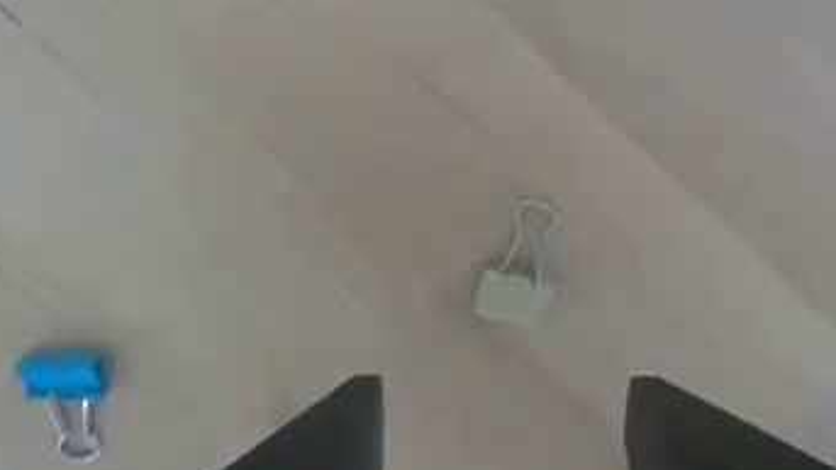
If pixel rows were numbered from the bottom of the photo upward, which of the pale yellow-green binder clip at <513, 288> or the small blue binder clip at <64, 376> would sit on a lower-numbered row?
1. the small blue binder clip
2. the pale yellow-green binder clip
1
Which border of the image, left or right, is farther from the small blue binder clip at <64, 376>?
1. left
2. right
2
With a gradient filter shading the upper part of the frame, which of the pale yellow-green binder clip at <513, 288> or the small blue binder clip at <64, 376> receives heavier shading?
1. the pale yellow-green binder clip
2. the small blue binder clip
1
